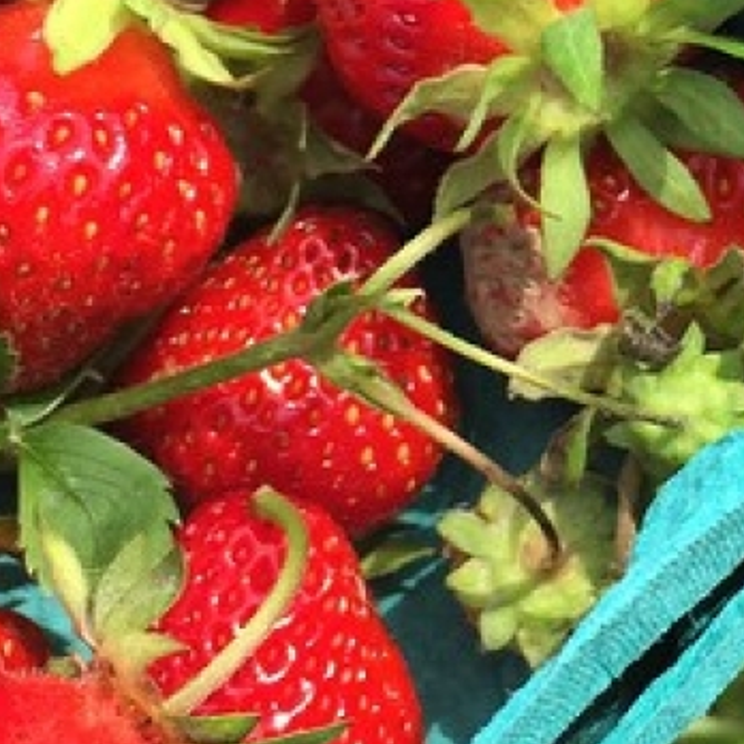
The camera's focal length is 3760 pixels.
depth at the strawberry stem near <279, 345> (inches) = 11.4
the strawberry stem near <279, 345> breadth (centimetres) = 0.2
